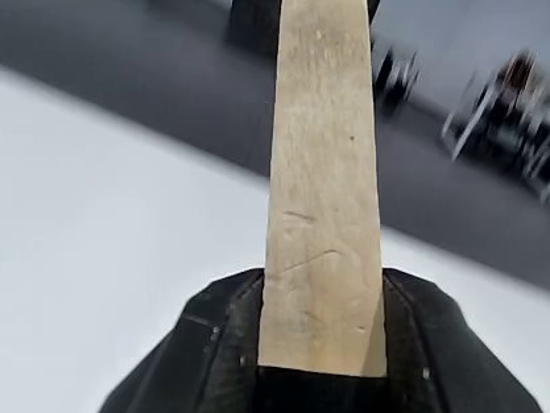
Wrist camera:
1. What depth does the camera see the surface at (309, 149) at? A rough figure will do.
about 104 mm
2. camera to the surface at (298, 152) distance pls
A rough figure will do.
about 104 mm
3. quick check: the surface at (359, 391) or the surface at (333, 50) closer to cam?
the surface at (359, 391)
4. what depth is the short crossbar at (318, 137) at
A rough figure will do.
about 106 mm
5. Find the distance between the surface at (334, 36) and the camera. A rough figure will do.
about 120 mm
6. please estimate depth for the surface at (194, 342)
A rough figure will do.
about 61 mm
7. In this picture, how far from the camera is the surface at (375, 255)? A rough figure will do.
about 89 mm
